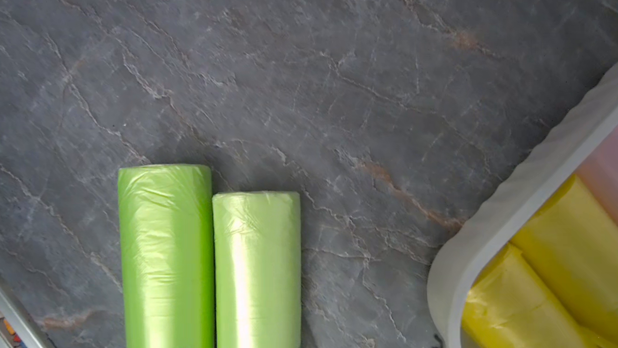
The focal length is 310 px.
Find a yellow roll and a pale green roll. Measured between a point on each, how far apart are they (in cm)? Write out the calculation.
Yellow roll: at (515, 319), depth ≈ 16.3 cm
Pale green roll: at (255, 218), depth ≈ 16.7 cm
Offset across the image ≈ 14.5 cm
Depth offset = 16.7 − 16.3 = 0.4 cm
Straight-line distance = √(offset across the image² + depth offset²) = √(14.5² + 0.4²) = 14.5 cm
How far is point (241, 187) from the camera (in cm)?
20.8
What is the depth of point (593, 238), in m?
0.16
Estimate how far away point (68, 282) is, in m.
0.21
